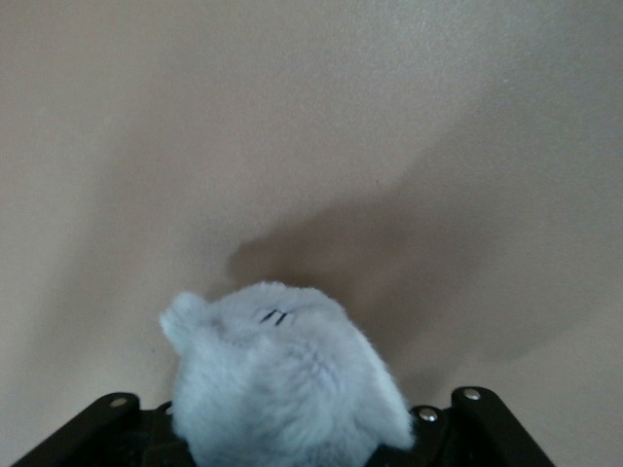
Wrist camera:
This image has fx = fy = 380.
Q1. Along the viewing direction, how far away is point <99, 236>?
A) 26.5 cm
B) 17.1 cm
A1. B

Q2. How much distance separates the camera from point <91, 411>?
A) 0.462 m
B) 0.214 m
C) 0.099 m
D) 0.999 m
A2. C

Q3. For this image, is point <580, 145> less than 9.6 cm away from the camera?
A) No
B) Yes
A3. A

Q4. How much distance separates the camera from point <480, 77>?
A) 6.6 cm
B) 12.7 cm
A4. B

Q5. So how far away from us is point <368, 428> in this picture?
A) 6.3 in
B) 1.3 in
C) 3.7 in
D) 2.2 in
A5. C

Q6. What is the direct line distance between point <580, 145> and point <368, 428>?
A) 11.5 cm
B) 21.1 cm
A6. A

